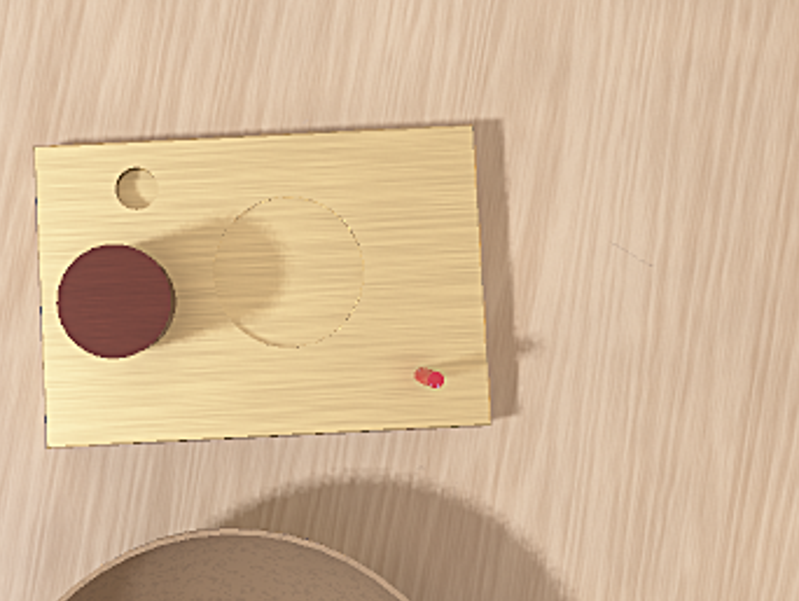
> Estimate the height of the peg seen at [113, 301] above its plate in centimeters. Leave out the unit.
5.4
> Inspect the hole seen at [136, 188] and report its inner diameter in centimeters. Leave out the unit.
1.3
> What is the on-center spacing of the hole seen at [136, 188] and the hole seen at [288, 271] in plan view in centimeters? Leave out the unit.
5.2
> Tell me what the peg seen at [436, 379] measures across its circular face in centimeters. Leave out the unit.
0.5
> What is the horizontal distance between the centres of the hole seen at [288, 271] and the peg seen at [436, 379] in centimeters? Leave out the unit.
5.0
